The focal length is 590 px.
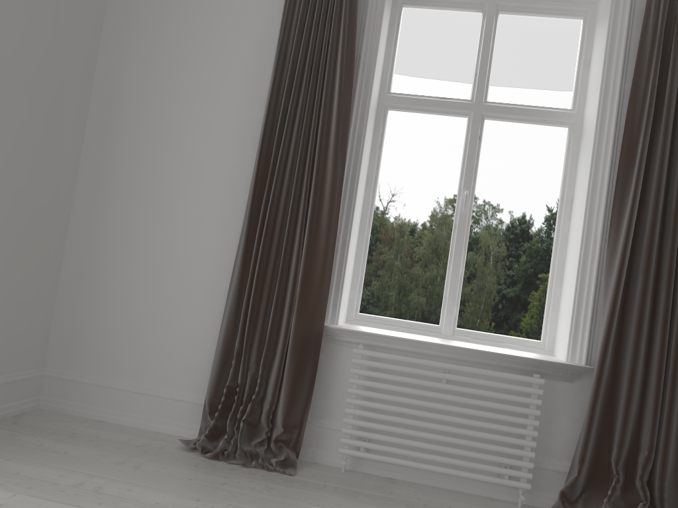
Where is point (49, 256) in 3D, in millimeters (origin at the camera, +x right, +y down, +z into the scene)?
(-1516, 12, 3072)

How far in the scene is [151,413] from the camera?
9.99 feet

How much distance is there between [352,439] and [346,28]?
2.02 metres

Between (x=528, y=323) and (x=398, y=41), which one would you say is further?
(x=398, y=41)

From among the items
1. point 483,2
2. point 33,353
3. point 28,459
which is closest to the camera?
point 28,459

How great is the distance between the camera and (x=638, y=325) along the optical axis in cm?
257

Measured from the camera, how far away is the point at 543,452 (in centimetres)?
275

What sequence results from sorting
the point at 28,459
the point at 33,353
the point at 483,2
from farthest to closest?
1. the point at 483,2
2. the point at 33,353
3. the point at 28,459

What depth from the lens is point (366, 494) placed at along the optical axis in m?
2.55

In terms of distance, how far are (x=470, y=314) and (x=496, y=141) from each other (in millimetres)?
963

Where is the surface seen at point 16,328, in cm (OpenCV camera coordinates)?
(-159, 37, 290)

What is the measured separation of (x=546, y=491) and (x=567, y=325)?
2.57 feet

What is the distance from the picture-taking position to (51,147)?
2.98 meters

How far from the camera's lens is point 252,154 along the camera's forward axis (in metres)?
3.07

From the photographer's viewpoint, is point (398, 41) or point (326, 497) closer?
point (326, 497)

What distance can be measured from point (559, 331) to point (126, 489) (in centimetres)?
215

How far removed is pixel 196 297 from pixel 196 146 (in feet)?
2.63

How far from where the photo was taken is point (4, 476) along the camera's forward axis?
2177 mm

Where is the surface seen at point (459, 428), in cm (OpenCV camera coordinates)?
(56, 81, 272)

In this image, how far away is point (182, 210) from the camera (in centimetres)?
311

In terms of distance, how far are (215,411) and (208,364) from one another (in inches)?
9.7

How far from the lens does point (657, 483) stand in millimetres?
2494
